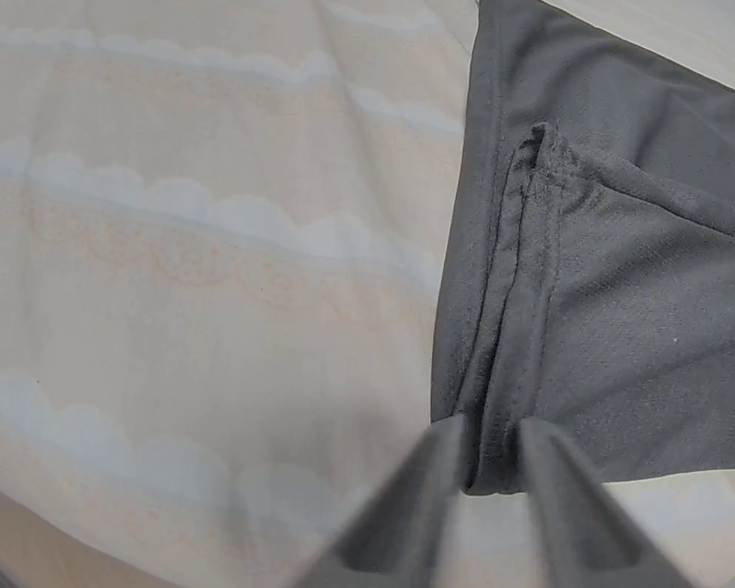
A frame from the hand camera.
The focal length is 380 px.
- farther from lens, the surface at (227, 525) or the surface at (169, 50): The surface at (169, 50).
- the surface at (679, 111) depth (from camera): 0.179 m.
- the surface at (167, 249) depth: 0.123 m.
